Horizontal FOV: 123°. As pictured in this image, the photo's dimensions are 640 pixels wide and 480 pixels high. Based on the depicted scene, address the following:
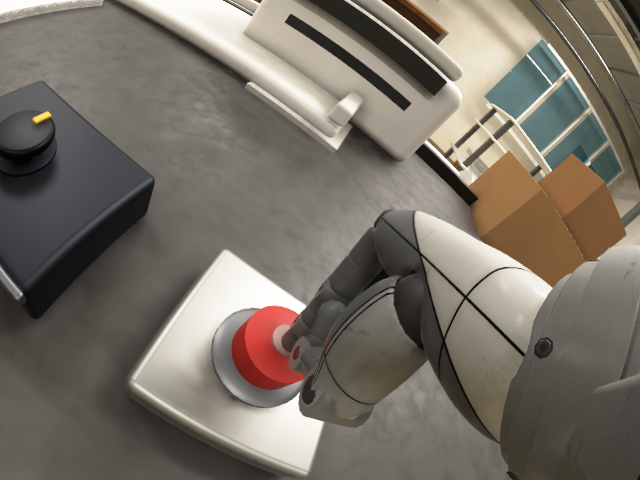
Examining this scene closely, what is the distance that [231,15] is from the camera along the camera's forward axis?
74.4 centimetres

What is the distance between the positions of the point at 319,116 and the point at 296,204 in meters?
0.265

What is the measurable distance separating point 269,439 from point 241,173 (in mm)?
329

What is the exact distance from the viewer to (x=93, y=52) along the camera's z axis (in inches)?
13.65

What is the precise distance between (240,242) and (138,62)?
41.1 centimetres

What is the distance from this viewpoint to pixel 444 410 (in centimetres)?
35.2

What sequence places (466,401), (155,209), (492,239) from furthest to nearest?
(492,239), (155,209), (466,401)

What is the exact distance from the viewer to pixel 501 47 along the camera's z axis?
4.225m

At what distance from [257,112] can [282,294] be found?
1.326 ft

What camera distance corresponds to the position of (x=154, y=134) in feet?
1.108

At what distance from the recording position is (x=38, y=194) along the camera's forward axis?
154 mm

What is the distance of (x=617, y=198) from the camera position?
15.150 ft

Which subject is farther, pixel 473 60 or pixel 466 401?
pixel 473 60

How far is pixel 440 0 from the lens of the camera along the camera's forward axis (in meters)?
4.057

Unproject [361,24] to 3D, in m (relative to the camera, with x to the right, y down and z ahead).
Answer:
(0.098, -0.507, 0.572)

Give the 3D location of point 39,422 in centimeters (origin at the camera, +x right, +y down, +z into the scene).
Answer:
(-19.5, 12.7, 11.3)

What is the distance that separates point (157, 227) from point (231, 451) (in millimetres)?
217

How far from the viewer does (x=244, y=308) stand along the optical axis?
231 millimetres

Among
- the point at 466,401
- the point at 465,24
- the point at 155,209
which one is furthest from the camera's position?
the point at 465,24

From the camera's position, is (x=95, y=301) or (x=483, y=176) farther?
(x=483, y=176)

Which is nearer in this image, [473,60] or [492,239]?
[492,239]

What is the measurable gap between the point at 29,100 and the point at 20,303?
225 millimetres

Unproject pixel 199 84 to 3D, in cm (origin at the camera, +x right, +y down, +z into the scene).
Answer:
(-22.4, -28.9, 47.2)
